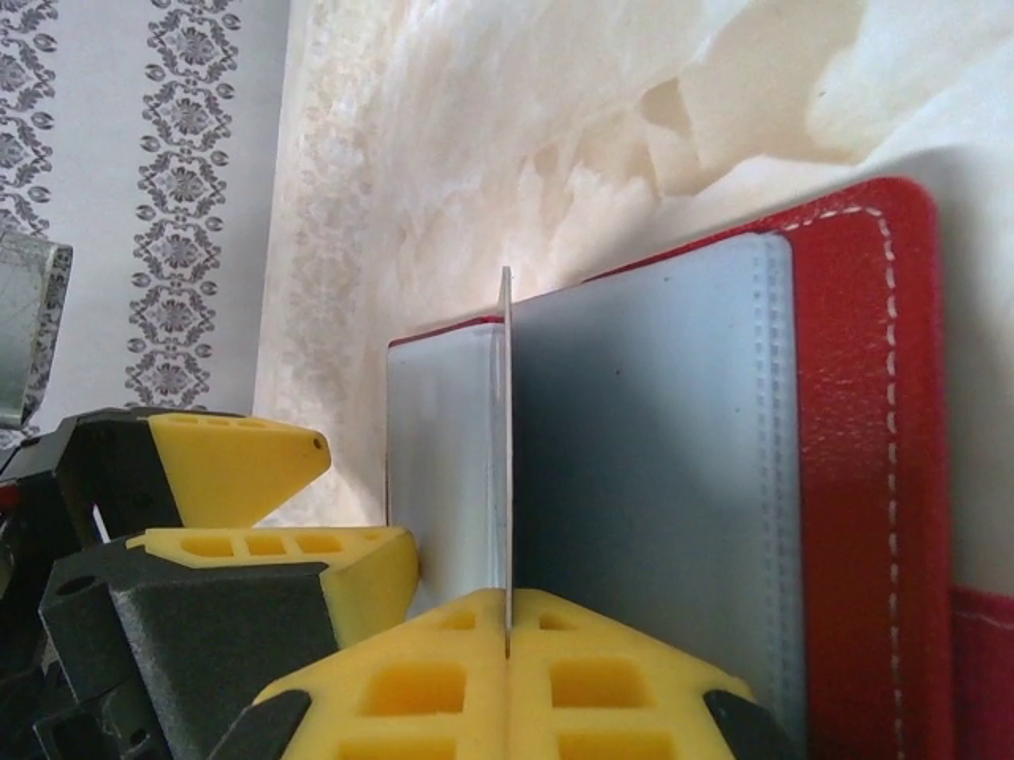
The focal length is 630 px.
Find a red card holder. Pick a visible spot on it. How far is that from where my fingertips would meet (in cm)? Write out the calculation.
Where the fingertips would meet: pixel (511, 622), depth ~ 9.3 cm
Red card holder: pixel (864, 238), depth ~ 6.5 cm
Forward = object depth - fingertip depth = 6.5 - 9.3 = -2.8 cm
Right of the fingertips ~ 3.7 cm
Down from the fingertips ~ -5.1 cm
Distance = sqrt(forward**2 + right**2 + down**2) = sqrt((-2.8)**2 + 3.7**2 + (-5.1)**2) = 6.9 cm
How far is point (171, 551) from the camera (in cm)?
12.2
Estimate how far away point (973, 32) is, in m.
0.06
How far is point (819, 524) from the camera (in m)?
0.07
